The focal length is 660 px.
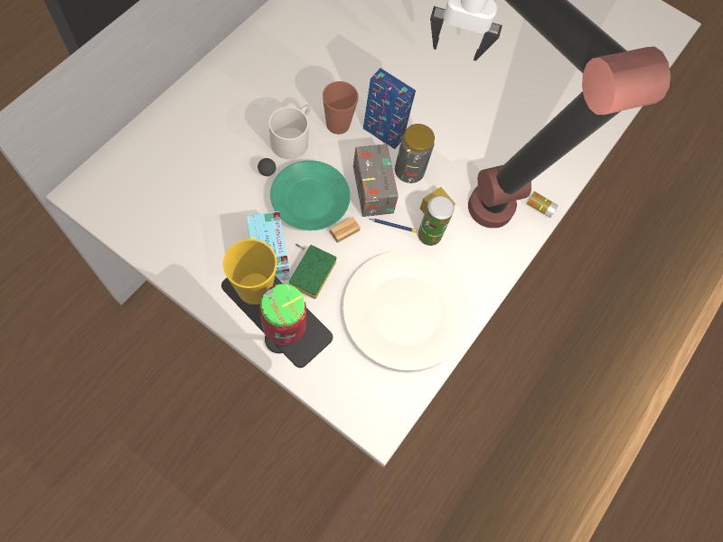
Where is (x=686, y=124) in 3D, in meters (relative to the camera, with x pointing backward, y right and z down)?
(-2.442, 1.209, -0.547)

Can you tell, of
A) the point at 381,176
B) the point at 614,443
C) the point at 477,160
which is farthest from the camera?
the point at 477,160

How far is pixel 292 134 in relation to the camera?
1.491 meters

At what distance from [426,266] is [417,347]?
6.92 inches

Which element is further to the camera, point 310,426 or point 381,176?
point 310,426

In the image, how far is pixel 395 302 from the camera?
1.357m

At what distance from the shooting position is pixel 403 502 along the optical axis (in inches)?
72.78

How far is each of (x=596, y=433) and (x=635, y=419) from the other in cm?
14.8

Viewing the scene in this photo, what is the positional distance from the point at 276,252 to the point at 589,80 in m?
0.659

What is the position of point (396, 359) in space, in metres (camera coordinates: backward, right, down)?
(-1.303, 0.069, 0.175)

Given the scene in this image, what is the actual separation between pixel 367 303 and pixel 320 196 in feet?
0.871

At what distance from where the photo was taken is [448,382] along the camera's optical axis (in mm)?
1991

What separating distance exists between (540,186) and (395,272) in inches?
16.09

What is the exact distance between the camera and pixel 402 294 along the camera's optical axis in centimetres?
136.4

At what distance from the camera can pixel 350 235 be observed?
1.407 m

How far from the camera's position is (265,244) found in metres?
1.067

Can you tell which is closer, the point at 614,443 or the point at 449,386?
the point at 614,443

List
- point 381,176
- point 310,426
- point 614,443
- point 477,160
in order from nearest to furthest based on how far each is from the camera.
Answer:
1. point 614,443
2. point 381,176
3. point 477,160
4. point 310,426

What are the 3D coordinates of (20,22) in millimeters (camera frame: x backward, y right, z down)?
(-2364, -1229, -897)

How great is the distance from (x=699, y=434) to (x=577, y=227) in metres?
0.750

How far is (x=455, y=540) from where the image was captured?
157.1 cm

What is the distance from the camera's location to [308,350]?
1.124m

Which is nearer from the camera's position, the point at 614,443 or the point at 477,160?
the point at 614,443
